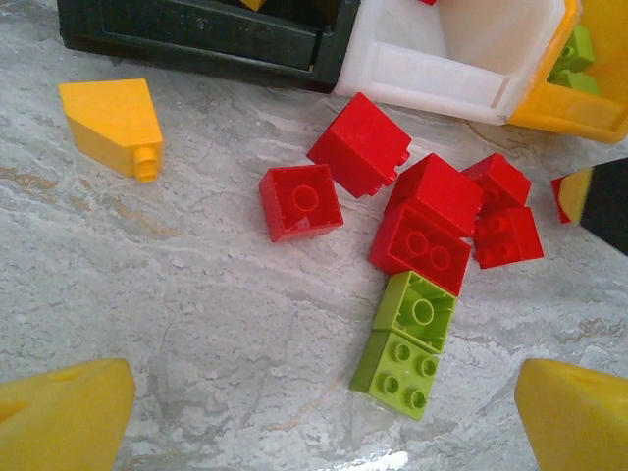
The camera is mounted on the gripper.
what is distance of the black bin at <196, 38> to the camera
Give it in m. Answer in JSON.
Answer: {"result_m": 0.166}
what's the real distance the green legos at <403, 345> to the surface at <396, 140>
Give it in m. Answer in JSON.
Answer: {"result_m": 0.103}
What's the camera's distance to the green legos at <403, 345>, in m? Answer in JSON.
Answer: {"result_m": 0.183}
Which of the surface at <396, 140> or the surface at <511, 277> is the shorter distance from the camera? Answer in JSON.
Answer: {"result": "surface at <396, 140>"}
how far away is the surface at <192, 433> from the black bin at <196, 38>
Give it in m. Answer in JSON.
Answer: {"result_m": 0.168}
